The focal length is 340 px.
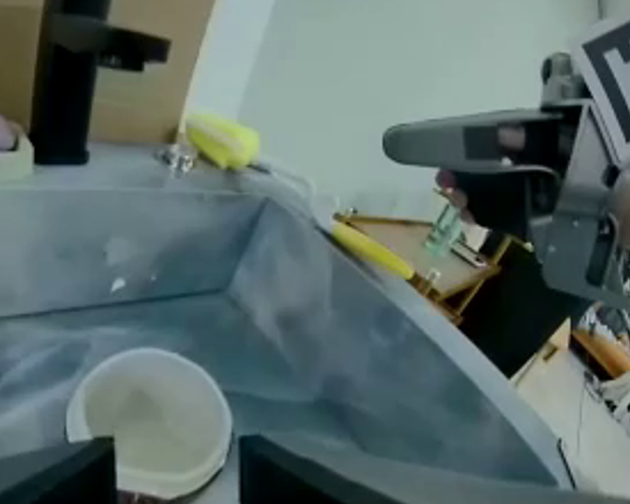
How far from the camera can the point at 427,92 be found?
3.893 ft

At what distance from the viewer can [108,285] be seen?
27.6 centimetres

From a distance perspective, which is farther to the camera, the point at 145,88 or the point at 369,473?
the point at 145,88

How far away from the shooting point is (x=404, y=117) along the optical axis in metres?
1.17

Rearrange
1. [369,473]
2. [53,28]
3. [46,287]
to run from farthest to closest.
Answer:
[46,287] → [53,28] → [369,473]

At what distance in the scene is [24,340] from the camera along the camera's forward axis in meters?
0.21

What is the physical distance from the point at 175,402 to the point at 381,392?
0.17m

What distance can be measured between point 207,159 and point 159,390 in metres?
0.26

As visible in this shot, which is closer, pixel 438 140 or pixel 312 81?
pixel 438 140

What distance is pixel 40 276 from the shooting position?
0.716 ft

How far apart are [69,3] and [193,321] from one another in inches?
11.98

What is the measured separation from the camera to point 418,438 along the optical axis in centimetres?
25.7

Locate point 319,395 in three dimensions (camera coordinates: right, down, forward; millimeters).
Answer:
(10, 135, 322)

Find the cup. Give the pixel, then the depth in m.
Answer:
(152, 422), 0.203 m

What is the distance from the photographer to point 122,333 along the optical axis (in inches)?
10.87

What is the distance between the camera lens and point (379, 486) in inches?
2.70

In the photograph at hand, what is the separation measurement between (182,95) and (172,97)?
1.3cm

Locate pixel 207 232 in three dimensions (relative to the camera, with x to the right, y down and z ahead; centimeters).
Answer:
(-10.3, -2.0, 32.6)
